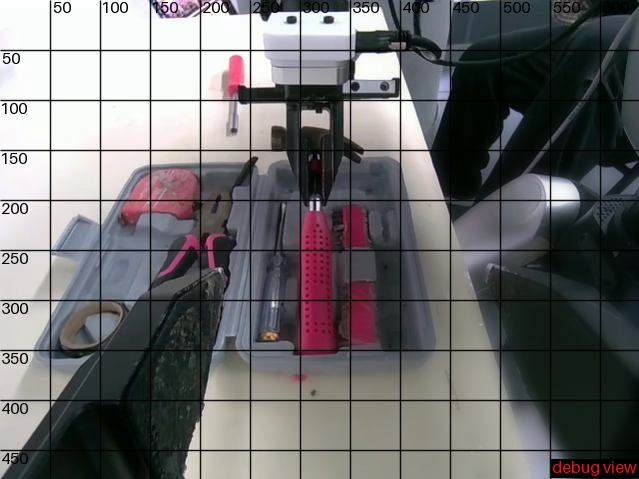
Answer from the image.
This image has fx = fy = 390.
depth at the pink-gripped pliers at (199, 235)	12 in
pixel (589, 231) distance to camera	14 in
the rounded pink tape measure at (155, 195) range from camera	13 in
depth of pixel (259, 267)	11 in
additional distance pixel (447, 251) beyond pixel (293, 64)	4 in
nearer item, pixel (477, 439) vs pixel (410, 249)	pixel (477, 439)
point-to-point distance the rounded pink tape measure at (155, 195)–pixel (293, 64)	8 in
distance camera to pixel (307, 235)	11 in
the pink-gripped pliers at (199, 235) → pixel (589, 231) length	14 in
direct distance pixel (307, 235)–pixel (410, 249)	3 in
